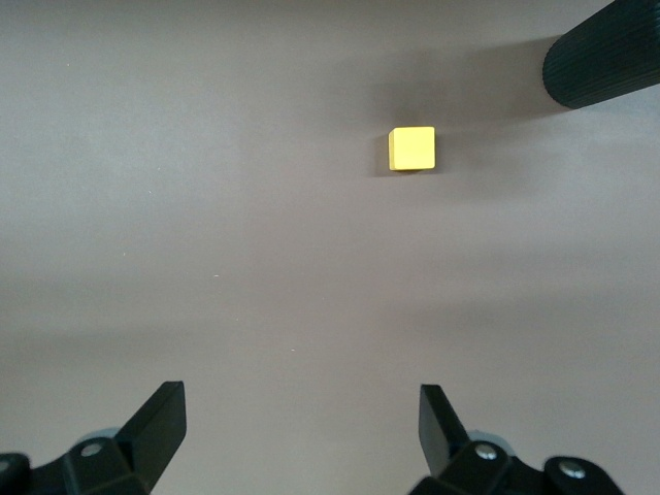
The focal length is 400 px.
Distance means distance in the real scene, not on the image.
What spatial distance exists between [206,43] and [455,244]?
424 millimetres

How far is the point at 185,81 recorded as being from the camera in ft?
1.704

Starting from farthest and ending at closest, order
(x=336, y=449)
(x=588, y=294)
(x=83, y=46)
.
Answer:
(x=336, y=449) > (x=588, y=294) > (x=83, y=46)

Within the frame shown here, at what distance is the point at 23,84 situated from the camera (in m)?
0.520

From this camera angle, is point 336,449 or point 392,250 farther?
point 336,449

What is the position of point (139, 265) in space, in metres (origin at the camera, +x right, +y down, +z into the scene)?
(-0.271, 0.023, 0.559)

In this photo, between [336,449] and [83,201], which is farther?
[336,449]

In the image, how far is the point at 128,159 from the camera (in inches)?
21.08

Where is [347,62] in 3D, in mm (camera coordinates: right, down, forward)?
(19, -242, 515)

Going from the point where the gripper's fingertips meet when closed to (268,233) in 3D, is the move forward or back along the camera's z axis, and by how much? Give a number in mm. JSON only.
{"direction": "forward", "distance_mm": 388}

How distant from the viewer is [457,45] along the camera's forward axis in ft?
1.679

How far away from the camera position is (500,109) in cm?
52.4

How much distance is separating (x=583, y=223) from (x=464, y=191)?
0.567 feet

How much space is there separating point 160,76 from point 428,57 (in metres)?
0.350

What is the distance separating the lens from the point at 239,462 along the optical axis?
608 millimetres

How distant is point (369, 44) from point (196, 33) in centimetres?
22.4

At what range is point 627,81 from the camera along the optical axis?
40.8cm

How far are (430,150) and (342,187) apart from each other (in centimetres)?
12.6

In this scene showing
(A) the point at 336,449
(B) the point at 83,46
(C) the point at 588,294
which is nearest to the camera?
(B) the point at 83,46

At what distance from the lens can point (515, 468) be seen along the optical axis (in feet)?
0.334

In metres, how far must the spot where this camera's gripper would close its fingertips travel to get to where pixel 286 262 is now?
0.400

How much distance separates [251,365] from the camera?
0.582 metres

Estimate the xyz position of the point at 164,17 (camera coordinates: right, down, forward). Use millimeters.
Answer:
(-216, -298, 507)

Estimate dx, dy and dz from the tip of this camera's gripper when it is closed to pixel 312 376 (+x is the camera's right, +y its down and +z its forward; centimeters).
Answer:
(-1.8, 12.8, 42.1)

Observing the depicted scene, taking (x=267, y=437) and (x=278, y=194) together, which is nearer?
(x=278, y=194)

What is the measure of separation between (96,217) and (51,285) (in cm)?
12.2

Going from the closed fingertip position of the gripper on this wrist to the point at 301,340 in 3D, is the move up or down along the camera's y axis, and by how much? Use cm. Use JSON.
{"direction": "down", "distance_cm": 7.3}
